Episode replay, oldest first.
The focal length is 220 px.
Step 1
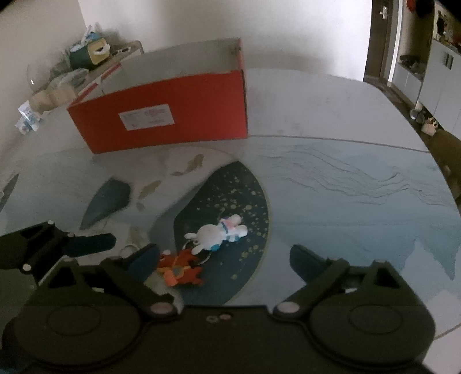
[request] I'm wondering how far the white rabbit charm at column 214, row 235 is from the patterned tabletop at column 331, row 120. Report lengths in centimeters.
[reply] About 26.5 centimetres
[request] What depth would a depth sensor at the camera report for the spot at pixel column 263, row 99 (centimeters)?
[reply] About 35.9 centimetres
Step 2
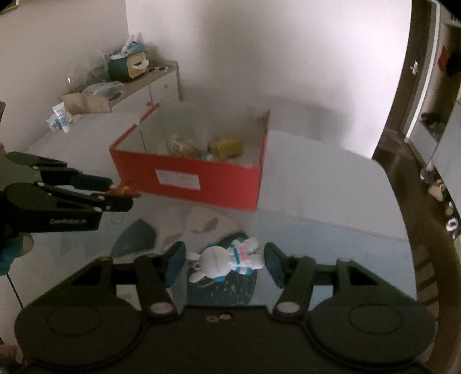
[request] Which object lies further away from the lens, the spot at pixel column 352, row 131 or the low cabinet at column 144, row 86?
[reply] The spot at pixel column 352, row 131
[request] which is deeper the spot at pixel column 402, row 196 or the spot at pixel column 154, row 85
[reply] The spot at pixel column 402, row 196
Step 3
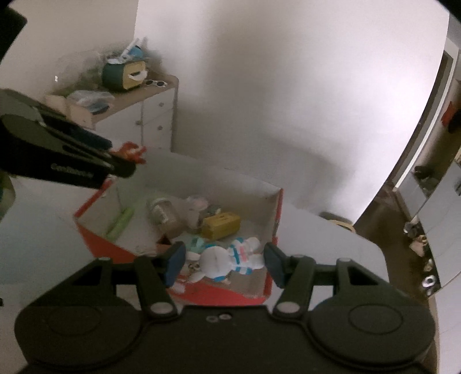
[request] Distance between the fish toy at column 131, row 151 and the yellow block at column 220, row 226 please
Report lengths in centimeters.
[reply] About 20.5 centimetres
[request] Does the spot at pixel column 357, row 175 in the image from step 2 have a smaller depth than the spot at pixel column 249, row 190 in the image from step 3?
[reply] No
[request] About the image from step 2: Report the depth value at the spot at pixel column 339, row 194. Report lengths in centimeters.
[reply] About 40.1 centimetres
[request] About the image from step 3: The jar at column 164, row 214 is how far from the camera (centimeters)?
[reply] About 35.1 centimetres
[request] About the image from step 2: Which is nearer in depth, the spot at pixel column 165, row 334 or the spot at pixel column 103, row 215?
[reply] The spot at pixel column 165, row 334
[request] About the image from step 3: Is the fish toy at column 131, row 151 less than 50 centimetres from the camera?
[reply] Yes
